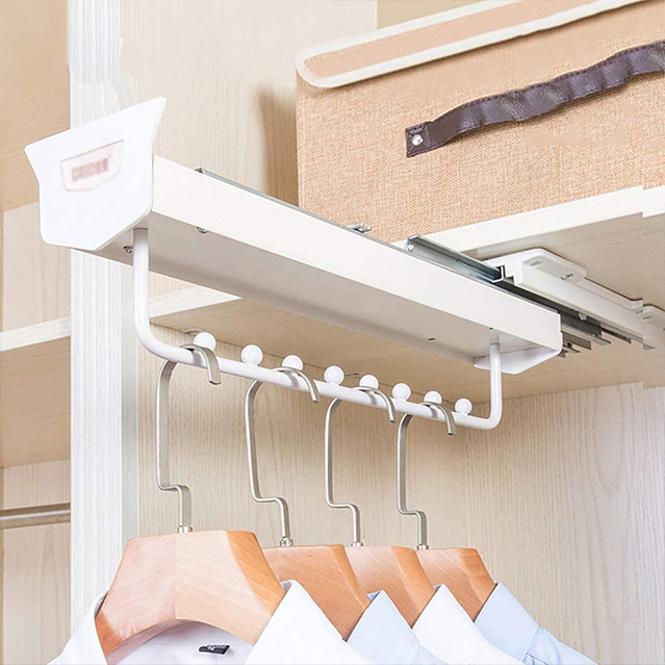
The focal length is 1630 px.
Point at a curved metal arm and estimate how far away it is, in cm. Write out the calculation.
Position in the image: (163, 432)
Edges: (178, 532), (184, 344)
Apparent span = √((184 - 178)² + (532 - 344)²) = 188 px
Physical span ≈ 11.4 cm
Distance = focal length × physical span / apparent span = 1630 × 11.4 / 188 = 98.8 cm
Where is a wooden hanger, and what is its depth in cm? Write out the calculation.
Position in the image: (307, 560)
Edges: (253, 383), (342, 637)
Apparent span = √((342 - 253)² + (637 - 383)²) = 269 px
Physical span ≈ 17.4 cm
Distance = focal length × physical span / apparent span = 1630 × 17.4 / 269 = 105.4 cm
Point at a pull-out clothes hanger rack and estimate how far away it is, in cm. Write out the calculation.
Position in the image: (280, 252)
Edges: (30, 156), (542, 360)
Apparent span = √((542 - 30)² + (360 - 156)²) = 551 px
Physical span ≈ 33.5 cm
Distance = focal length × physical span / apparent span = 1630 × 33.5 / 551 = 99.1 cm
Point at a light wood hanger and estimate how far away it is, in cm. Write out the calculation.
Position in the image: (185, 566)
Edges: (182, 619), (195, 348)
Apparent span = √((195 - 182)² + (619 - 348)²) = 271 px
Physical span ≈ 16.1 cm
Distance = focal length × physical span / apparent span = 1630 × 16.1 / 271 = 96.8 cm
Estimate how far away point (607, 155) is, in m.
1.176
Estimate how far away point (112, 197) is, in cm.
90.8
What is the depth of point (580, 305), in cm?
122.3
